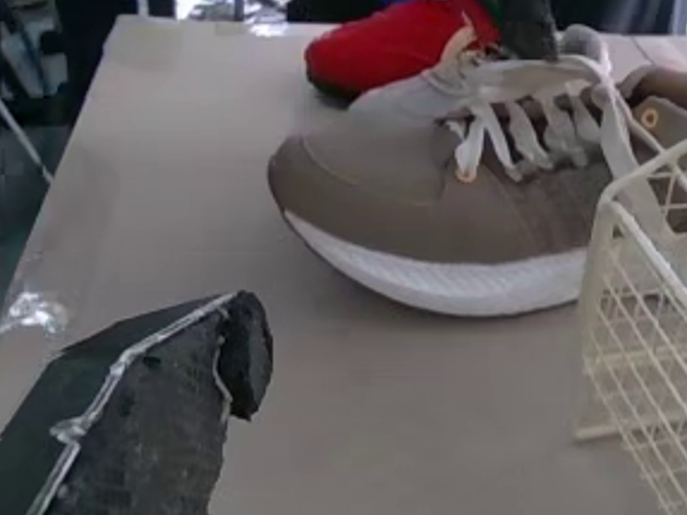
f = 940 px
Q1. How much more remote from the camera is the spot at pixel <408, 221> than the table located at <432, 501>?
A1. 6.2 centimeters

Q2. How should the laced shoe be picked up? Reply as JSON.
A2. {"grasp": "sides or heel of the shoe", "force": "gentle but firm", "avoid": "pulling on the laces"}

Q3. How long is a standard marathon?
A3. About 42.2 kilometres

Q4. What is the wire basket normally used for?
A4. Holding or storing items

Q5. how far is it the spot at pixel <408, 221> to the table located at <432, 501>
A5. 11.8 centimeters

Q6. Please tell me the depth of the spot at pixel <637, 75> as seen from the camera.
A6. 41.9 centimeters

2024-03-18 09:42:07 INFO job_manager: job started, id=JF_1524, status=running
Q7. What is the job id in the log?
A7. JF_1524

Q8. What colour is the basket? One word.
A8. White

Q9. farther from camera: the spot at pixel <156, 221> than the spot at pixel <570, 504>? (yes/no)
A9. yes

